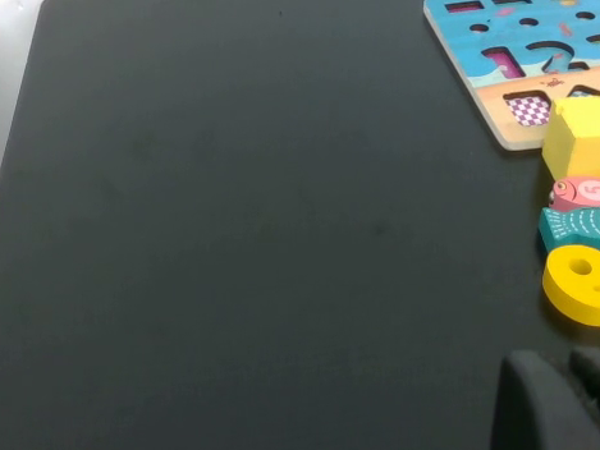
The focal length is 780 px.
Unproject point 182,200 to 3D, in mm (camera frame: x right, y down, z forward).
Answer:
(-62, -13, 404)

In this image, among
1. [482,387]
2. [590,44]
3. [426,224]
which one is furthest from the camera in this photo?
[590,44]

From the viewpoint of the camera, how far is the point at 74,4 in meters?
0.594

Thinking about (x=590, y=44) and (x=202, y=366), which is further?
(x=590, y=44)

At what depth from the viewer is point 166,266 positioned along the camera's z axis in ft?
1.197

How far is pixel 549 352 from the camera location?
0.999 feet

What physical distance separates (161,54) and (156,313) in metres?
0.244

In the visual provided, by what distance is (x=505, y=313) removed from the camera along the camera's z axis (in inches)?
13.29

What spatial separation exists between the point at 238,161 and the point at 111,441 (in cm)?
18.4

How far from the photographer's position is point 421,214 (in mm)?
389

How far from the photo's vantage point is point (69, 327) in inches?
13.28

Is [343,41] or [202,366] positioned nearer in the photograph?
[202,366]

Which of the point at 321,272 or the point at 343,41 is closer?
the point at 321,272

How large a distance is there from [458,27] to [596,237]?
230 millimetres

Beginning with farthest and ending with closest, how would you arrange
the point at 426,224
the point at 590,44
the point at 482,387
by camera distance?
the point at 590,44 > the point at 426,224 > the point at 482,387

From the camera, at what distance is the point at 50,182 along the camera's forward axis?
1.382 feet

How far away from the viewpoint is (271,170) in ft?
1.382

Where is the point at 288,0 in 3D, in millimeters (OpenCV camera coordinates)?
(-9, -169, 585)

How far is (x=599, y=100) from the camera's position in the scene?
1.319 ft

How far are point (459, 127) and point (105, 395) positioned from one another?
25.0cm

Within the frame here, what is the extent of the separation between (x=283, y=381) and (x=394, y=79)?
0.805ft

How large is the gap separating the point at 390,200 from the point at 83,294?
159 millimetres

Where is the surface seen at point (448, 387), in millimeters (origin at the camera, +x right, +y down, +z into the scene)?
(57, 63, 309)
